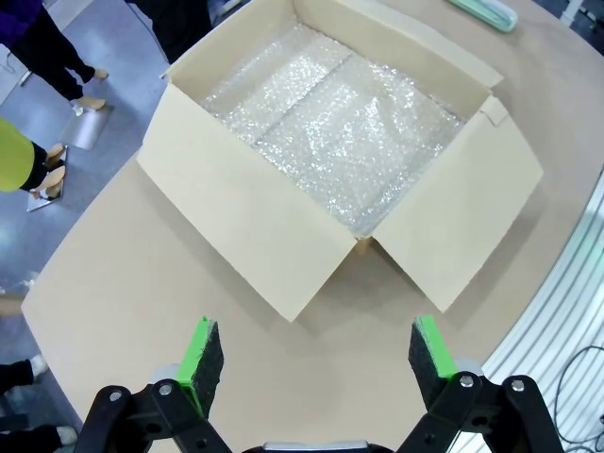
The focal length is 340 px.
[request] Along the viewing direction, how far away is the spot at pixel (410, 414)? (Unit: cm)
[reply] 37.4 centimeters
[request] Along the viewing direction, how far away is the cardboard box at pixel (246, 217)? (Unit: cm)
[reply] 38.8 centimeters
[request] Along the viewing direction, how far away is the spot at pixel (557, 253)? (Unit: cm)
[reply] 39.0 centimeters
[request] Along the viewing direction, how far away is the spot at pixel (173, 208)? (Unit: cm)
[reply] 48.3 centimeters
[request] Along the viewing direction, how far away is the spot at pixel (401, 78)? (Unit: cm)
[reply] 46.8 centimeters
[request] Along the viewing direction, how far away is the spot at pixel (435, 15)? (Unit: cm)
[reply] 51.1 centimeters
